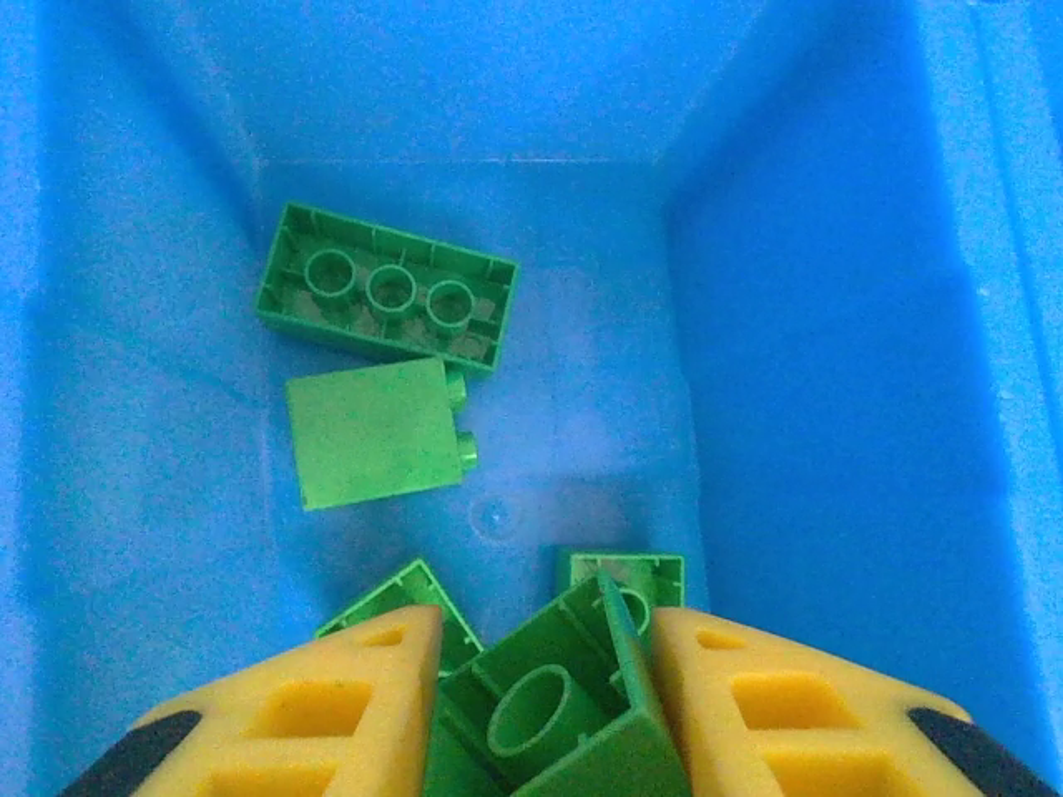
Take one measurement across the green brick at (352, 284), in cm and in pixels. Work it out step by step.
Physical span ≈ 6.3 cm
Endpoints: (268, 262), (506, 326)
Apparent span = √((506 − 268)² + (326 − 262)²) = 246 px
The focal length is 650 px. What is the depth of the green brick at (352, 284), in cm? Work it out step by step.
Distance = focal length × physical span / apparent span = 650 × 6.3 / 246 = 16.6 cm
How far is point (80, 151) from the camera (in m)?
0.10
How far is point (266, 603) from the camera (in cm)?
17.1
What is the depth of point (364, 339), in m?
0.17
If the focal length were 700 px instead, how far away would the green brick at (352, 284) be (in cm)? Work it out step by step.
Distance = focal length × physical span / apparent span = 700 × 6.3 / 246 = 17.9 cm
